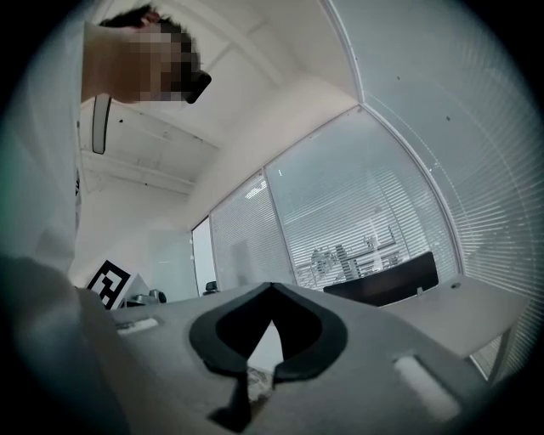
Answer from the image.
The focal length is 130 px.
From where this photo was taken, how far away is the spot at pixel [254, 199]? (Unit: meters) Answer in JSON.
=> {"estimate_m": 1.4}
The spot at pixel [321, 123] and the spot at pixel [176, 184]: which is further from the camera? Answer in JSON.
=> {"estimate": "spot at pixel [176, 184]"}
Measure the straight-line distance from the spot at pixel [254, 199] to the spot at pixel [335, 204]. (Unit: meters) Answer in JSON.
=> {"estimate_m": 0.9}
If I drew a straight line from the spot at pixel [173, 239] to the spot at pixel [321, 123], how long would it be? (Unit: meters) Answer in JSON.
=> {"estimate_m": 2.9}
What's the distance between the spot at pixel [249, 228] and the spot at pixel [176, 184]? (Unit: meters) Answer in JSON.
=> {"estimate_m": 2.3}
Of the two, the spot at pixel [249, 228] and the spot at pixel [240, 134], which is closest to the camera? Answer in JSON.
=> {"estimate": "spot at pixel [249, 228]"}
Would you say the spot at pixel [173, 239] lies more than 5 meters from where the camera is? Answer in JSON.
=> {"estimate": false}
